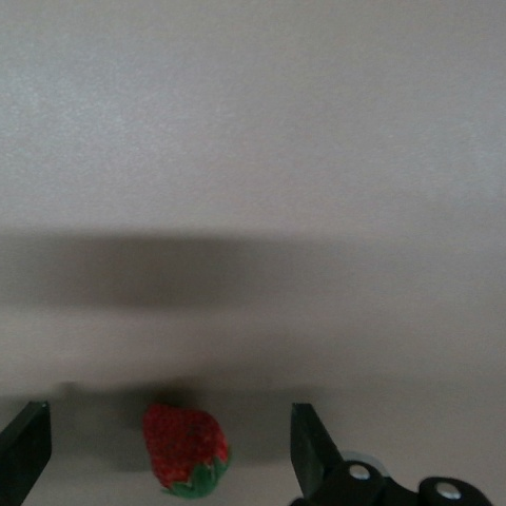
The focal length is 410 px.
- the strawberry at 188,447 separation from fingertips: 17 mm
